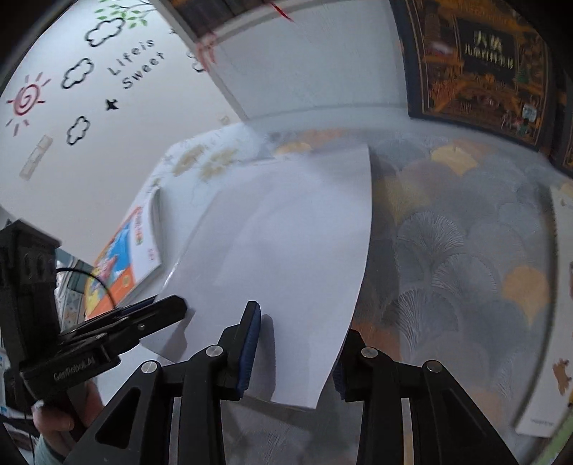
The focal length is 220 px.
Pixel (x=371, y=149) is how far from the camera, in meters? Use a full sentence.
The range from the camera to pixel (x=371, y=149) is 0.205 meters.
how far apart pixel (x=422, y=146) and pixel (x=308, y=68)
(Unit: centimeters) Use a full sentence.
The Euclidean distance from pixel (x=422, y=146) to pixel (x=308, y=68) measures 18.3 centimeters.
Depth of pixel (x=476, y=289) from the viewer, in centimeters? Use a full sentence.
Pixel (x=476, y=289) is at a depth of 11.1 centimeters.
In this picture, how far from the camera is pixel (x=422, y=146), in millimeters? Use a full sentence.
The estimated depth of pixel (x=422, y=146) from the camera is 184 millimeters.
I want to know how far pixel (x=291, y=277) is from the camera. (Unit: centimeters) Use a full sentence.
The camera is separated from pixel (x=291, y=277) by 13.9 centimeters.
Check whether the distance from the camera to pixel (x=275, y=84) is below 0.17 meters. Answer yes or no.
no
